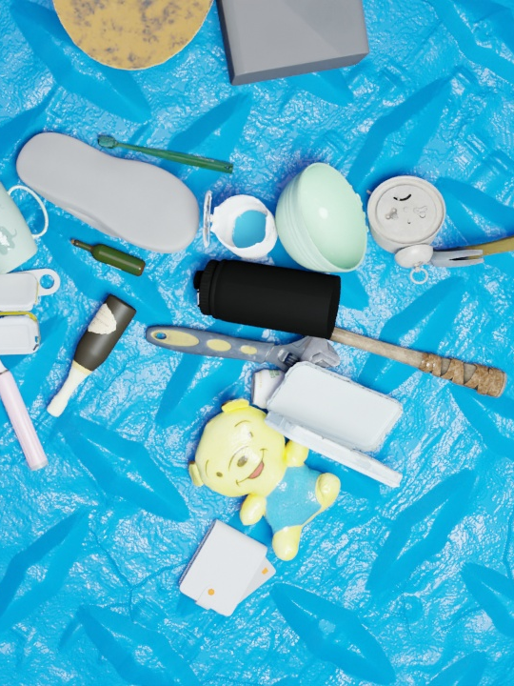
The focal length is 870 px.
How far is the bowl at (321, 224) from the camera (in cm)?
118.0
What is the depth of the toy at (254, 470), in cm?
122.4
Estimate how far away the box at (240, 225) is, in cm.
114.8
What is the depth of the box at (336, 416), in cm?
118.9
